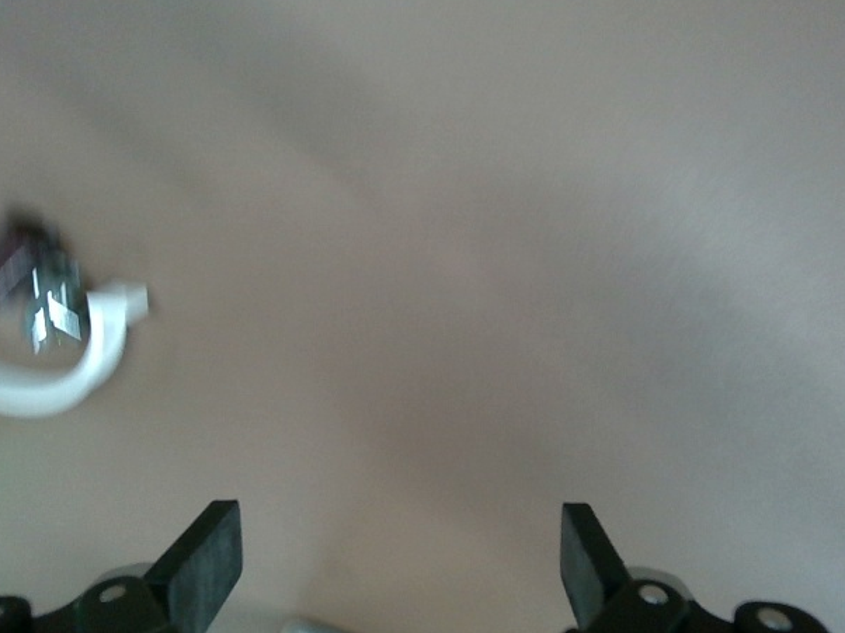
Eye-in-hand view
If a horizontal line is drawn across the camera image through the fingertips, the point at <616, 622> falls below it.
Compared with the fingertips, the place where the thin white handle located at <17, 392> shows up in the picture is higher.
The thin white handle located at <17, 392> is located 14.0 inches from the end effector's fingertips.
